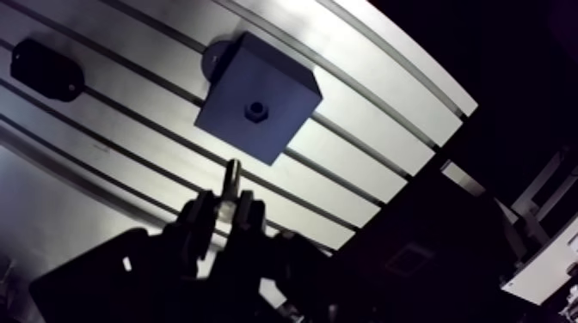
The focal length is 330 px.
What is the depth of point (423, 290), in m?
2.190
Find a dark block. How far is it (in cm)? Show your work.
Location: (263, 99)
Edges: (219, 77), (302, 123)
Apparent span = √((302 − 219)² + (123 − 77)²) = 95 px
Real span ≈ 7.3 cm
Depth = focal length × real span / apparent span = 330 × 7.3 / 95 = 25.4 cm
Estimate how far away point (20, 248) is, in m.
0.420
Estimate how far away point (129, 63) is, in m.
0.294
